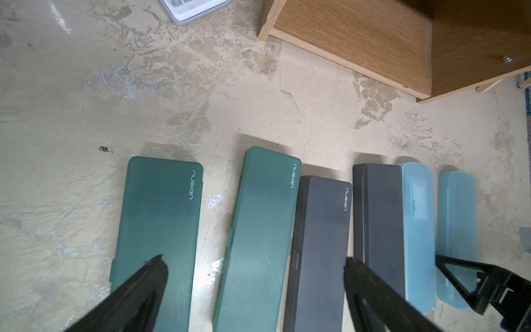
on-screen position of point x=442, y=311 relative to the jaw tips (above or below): below
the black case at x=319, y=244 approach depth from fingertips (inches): 3.7
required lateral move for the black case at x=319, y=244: right
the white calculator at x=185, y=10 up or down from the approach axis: up
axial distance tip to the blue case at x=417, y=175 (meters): 0.193
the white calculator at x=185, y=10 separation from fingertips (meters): 0.244
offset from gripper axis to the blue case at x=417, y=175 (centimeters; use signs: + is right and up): (+25.7, -6.5)
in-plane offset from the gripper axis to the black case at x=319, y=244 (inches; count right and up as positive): (+3.0, -3.8)
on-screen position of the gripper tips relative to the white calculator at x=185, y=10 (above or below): below
